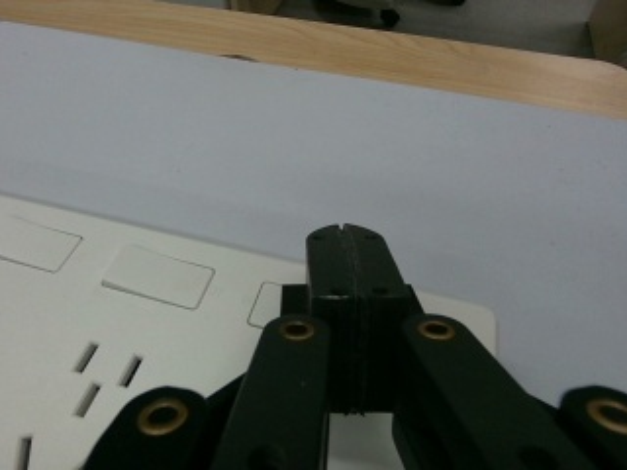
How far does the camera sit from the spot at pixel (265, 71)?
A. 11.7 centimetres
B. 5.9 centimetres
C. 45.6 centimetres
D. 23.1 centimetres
D. 23.1 centimetres
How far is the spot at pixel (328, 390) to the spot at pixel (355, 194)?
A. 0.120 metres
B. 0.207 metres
A. 0.120 metres
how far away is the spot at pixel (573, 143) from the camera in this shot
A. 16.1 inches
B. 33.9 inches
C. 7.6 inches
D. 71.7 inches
C. 7.6 inches
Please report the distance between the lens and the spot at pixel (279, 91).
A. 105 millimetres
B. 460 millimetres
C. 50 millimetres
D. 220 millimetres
D. 220 millimetres
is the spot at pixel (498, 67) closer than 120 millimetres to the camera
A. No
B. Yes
A. No
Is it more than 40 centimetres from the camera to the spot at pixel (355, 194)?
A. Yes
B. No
B. No
